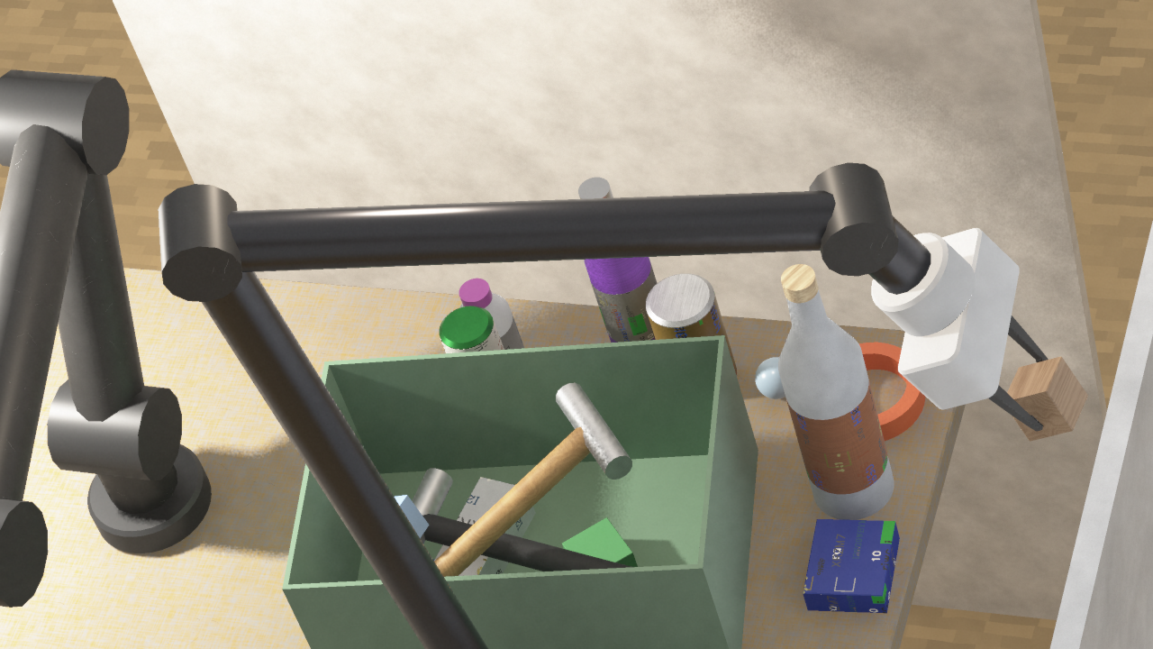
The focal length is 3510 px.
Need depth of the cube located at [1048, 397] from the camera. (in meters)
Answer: Estimated at 2.76 metres.
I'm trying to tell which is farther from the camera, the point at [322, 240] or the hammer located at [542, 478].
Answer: The farther one is the hammer located at [542, 478].
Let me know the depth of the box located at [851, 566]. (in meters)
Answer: Maybe 3.16 metres.
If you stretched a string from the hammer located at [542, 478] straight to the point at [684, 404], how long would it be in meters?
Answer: Around 0.17 metres, point to point.
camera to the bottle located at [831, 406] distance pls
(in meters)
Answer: Maybe 3.10 metres.
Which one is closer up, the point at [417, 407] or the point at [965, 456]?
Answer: The point at [417, 407] is closest.
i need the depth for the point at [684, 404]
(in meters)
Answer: About 3.26 metres.
